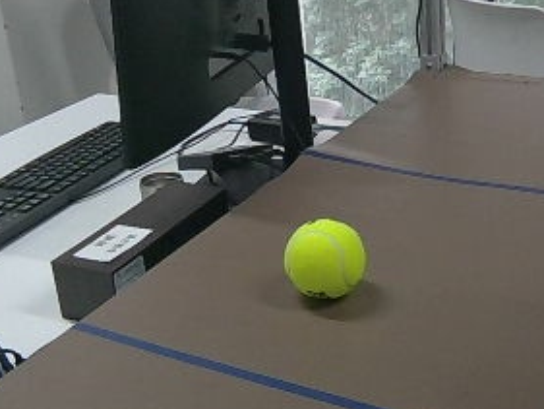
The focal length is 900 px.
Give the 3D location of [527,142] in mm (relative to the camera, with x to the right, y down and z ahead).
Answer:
(304, -74, 1055)

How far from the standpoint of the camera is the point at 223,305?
77.5 cm

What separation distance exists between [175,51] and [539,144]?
1.441ft

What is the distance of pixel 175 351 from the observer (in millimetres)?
717

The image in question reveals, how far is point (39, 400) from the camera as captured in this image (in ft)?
2.22

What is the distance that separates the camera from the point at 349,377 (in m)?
0.67

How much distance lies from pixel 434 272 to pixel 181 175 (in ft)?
1.83

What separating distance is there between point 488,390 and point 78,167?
860mm

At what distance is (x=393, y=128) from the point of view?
1.14 m

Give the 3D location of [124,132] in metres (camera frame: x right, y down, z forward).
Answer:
(-0.159, -0.078, 0.978)

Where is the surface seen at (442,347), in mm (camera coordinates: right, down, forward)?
(131, 110, 688)

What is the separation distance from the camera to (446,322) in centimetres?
71.9

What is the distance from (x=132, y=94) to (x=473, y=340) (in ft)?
1.53

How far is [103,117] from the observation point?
5.324 ft

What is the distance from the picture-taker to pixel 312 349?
0.70 m

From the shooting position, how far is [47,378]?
0.70 metres

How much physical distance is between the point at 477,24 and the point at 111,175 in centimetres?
108.6

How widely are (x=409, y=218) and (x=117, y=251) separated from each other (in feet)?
1.03
